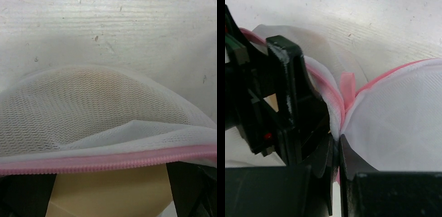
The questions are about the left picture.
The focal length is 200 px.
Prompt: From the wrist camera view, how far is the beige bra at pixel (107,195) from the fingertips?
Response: approximately 38 millimetres

